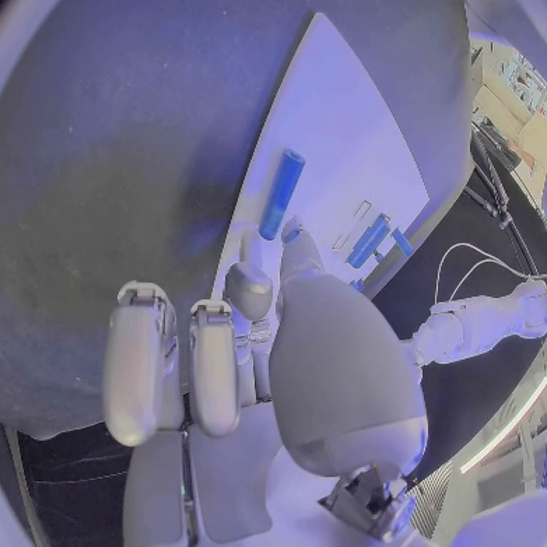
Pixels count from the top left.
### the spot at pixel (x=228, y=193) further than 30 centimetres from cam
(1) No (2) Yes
1

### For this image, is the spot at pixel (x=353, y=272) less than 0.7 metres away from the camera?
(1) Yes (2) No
1

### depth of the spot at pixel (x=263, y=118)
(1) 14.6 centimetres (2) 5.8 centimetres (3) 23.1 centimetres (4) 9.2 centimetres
4

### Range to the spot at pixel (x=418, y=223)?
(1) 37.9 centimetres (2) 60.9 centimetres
1

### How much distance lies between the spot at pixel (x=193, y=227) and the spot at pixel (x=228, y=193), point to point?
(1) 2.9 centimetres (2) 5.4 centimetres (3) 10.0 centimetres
1

